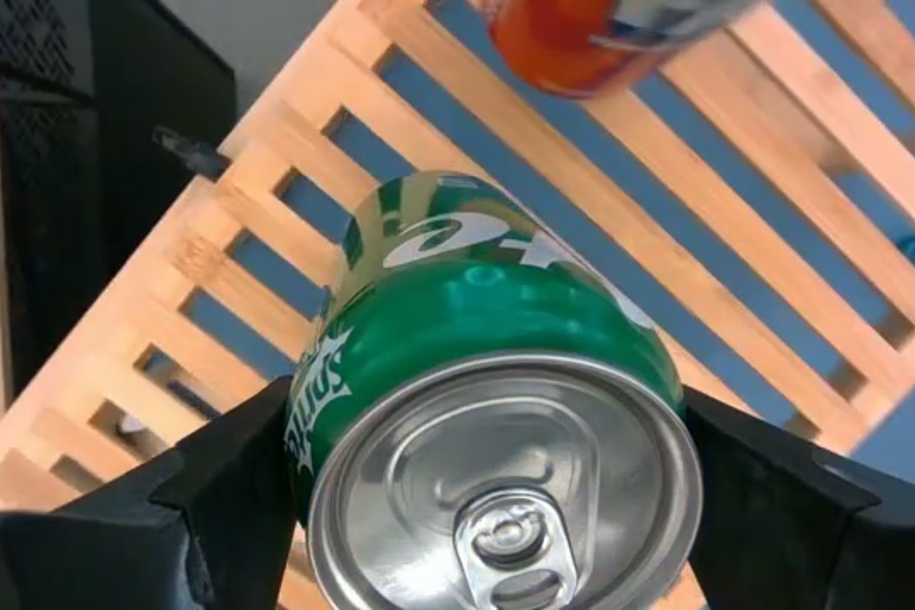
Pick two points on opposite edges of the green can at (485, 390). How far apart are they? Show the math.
Real span ≈ 6.0 cm
Edge pixels: (290, 390), (682, 390)
Span in the image = 682 − 290 = 392 px
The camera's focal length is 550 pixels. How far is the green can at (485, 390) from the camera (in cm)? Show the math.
Distance from the camera = focal length × real span / span in the image = 550 × 6.0 / 392 = 8.4 cm
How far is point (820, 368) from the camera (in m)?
0.215
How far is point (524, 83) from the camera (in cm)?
19.4
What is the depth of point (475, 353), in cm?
7.3
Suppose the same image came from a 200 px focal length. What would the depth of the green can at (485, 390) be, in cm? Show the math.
Distance from the camera = focal length × real span / span in the image = 200 × 6.0 / 392 = 3.1 cm
